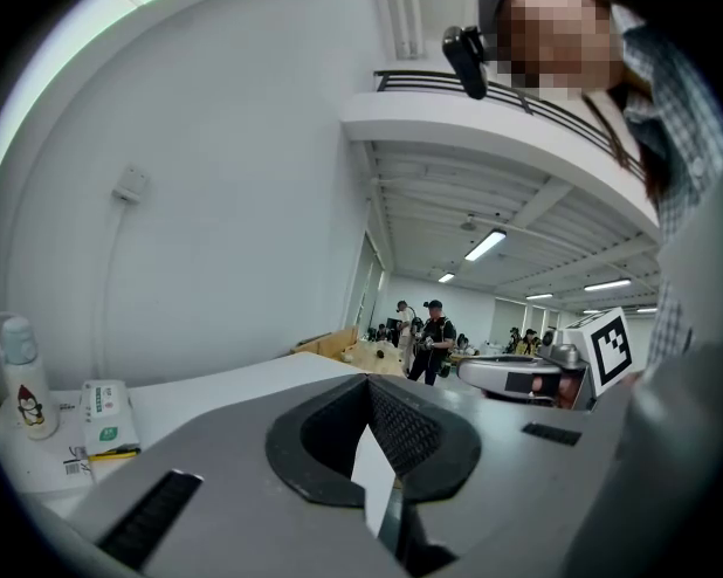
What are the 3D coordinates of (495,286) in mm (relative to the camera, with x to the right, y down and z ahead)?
(3694, -89, 4187)

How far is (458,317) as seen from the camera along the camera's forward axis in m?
4.300

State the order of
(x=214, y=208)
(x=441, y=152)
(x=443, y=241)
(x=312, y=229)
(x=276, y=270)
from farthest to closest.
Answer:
(x=443, y=241) → (x=441, y=152) → (x=312, y=229) → (x=276, y=270) → (x=214, y=208)

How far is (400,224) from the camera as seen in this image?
117.73 inches

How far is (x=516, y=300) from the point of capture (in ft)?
12.996

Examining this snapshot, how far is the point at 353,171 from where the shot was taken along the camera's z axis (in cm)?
153.5

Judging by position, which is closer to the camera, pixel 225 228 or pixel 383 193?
pixel 225 228

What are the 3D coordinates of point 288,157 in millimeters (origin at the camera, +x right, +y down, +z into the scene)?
(-368, -664, 733)

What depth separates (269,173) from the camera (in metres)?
0.662

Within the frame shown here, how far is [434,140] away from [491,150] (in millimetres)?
442

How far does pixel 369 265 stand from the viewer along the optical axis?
12.245ft

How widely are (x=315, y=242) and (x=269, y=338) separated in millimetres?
687

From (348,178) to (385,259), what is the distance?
303.7cm

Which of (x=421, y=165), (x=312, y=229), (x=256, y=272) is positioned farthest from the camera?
(x=421, y=165)

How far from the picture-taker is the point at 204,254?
481 mm

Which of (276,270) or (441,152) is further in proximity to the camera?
(441,152)

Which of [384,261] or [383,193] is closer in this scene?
[383,193]

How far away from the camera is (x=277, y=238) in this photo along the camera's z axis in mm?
824

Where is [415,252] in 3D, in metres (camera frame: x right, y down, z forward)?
(1.287, -0.877, 4.035)

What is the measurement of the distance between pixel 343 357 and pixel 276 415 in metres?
1.842

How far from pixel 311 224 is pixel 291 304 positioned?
534mm

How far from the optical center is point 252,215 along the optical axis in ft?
2.107

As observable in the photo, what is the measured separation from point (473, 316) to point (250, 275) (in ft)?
16.323
